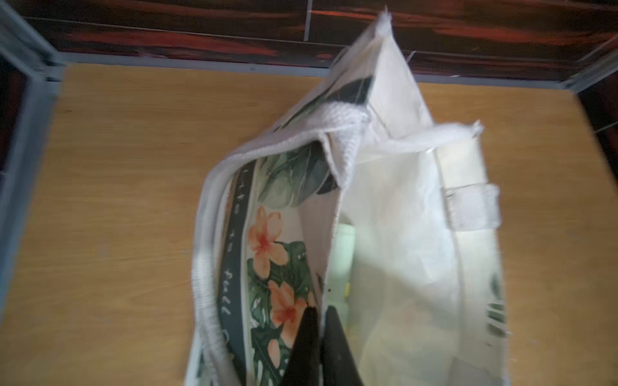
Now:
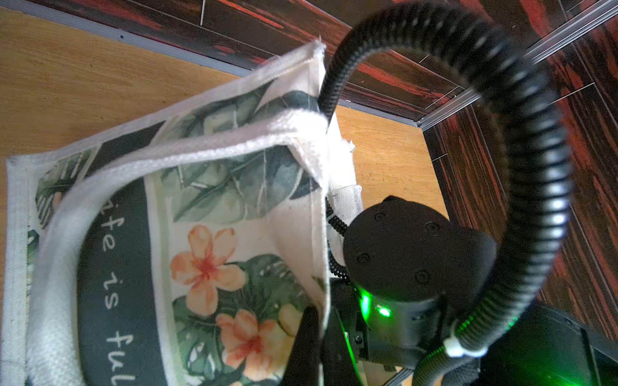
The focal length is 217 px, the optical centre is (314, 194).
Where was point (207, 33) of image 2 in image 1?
[311, 46]
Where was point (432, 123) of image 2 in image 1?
[593, 80]
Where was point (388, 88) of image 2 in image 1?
[515, 48]
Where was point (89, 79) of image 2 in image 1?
[235, 107]
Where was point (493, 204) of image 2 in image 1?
out of view
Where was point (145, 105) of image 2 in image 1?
[268, 119]
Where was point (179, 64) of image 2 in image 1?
[290, 79]
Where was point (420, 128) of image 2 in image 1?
[571, 90]
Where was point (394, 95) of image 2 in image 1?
[525, 55]
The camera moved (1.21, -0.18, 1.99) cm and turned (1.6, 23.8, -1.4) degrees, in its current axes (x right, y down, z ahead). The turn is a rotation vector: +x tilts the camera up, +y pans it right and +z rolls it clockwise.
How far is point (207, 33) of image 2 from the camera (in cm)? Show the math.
Match in image 1: (311, 46)
Lens distortion: small, but non-square pixels can throw off triangulation
Depth ~ 36.0 cm
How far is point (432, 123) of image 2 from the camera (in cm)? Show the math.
Match in image 1: (593, 80)
Lens distortion: small
Corrected for the turn = (593, 80) rotated by (-1.6, -23.8, 1.4) degrees = (431, 124)
Disparity in x = 431 - 432 = -1 px, too small to triangulate
Depth ~ 78.7 cm
